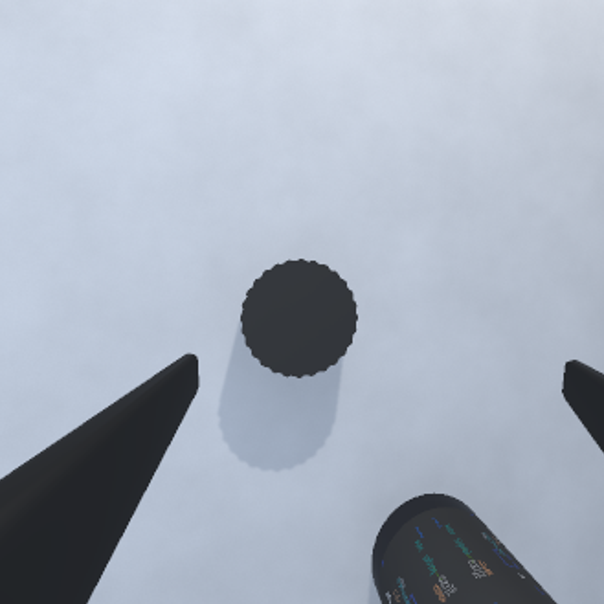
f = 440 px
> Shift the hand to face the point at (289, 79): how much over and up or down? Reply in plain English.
Shift it 1.7 inches to the left and 4.1 inches up.
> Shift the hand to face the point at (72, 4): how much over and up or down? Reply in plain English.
Shift it 6.0 inches to the left and 5.5 inches up.
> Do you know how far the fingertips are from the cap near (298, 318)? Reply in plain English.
roughly 3.5 inches
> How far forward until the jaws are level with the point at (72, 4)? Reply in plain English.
4.9 inches or so.
